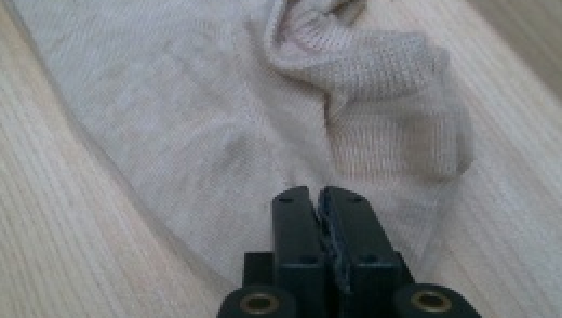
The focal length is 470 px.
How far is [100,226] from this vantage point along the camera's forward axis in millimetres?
124

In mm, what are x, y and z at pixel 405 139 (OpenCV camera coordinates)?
(32, -5, 121)

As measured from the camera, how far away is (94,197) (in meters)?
0.127

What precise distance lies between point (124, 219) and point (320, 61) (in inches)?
2.59

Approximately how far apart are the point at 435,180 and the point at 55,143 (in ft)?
0.344

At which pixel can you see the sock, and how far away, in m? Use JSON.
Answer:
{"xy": [197, 96], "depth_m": 0.134}

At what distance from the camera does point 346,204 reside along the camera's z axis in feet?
0.277

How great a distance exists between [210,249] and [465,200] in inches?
2.63

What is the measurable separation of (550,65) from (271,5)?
0.254 ft

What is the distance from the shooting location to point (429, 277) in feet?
0.377

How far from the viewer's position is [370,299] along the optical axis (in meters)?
0.067

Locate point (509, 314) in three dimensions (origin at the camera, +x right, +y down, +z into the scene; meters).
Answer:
(0.055, 0.038, 0.111)

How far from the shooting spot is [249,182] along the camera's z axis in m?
0.125

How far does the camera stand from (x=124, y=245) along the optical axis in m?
0.122

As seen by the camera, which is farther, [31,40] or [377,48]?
[31,40]

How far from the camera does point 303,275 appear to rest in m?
0.069

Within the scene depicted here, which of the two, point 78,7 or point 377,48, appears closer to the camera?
point 377,48
